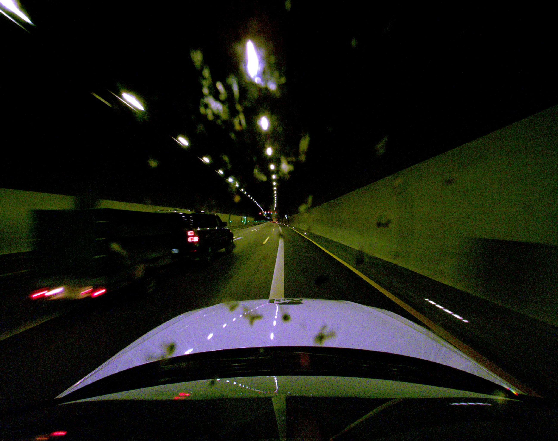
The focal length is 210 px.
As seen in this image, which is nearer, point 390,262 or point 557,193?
point 557,193

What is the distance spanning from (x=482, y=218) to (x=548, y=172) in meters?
1.29

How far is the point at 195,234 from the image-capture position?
6.12 metres

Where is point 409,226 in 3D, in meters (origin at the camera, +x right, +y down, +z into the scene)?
(3.96, 0.22, 6.51)

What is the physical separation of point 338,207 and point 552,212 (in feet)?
37.4

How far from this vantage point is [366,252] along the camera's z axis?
914 cm

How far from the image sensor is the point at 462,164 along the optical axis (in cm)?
438

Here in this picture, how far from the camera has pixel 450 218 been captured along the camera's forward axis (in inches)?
193

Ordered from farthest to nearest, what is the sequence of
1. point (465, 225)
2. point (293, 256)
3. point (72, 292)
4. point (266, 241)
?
point (266, 241), point (293, 256), point (465, 225), point (72, 292)

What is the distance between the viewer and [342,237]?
1339cm

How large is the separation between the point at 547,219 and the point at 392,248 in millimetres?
4398

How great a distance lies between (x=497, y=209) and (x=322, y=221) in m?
16.8

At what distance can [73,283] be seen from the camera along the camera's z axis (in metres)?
2.91

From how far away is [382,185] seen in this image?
25.7 ft

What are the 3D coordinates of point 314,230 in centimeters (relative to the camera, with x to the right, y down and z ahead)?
(369, 133, 2458)

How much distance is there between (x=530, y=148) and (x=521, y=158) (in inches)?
6.9

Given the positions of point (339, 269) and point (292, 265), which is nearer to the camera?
point (339, 269)

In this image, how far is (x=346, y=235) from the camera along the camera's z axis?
12.8 meters

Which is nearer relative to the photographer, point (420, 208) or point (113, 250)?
point (113, 250)

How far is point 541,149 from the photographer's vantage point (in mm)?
3062

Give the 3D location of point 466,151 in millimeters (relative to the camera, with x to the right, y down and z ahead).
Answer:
(3700, -1341, 4201)

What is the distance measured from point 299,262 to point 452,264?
4257mm

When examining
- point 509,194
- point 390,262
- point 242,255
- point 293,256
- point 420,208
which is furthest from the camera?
point 242,255
